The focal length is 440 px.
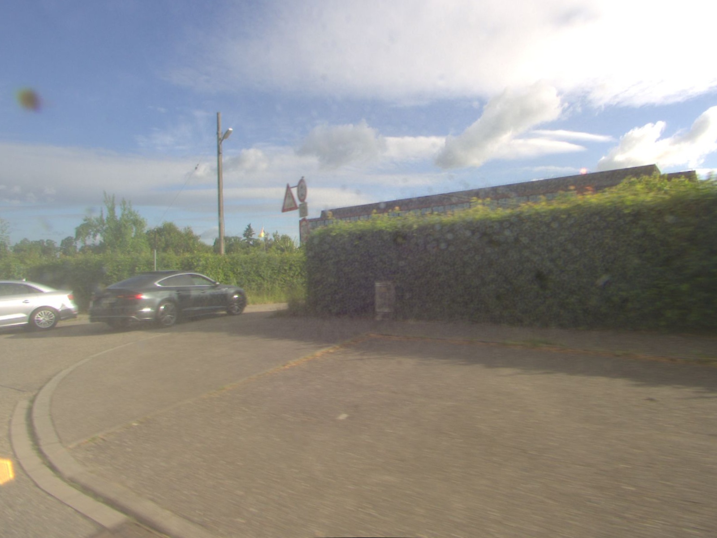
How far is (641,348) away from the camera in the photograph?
6136mm

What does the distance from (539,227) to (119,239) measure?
81.5 ft

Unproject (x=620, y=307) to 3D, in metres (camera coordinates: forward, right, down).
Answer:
(7.31, 4.39, 0.62)

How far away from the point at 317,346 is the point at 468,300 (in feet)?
10.8

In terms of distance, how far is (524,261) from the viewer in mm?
8083

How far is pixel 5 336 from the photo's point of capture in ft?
34.5

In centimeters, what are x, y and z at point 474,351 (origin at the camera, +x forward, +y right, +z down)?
(655, 173, 119)

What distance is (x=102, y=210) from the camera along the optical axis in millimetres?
26550

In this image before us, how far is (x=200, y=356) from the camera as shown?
6.97 metres

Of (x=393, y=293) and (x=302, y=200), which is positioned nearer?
(x=393, y=293)

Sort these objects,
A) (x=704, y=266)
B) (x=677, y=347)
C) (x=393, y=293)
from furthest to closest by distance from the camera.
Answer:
1. (x=393, y=293)
2. (x=704, y=266)
3. (x=677, y=347)

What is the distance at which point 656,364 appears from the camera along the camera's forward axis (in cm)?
552

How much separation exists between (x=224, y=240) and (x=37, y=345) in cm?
1146

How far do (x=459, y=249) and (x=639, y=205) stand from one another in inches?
123

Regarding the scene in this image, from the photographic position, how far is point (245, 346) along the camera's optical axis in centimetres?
756

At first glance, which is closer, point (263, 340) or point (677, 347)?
point (677, 347)

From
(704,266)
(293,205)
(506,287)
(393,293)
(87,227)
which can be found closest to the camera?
(704,266)

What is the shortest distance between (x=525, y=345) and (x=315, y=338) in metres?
3.51

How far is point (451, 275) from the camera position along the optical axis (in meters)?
8.91

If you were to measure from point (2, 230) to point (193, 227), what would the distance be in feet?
55.0

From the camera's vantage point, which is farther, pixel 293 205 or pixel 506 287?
pixel 293 205

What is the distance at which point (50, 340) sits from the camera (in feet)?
31.1

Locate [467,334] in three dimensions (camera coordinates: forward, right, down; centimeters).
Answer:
(765, 190, 111)
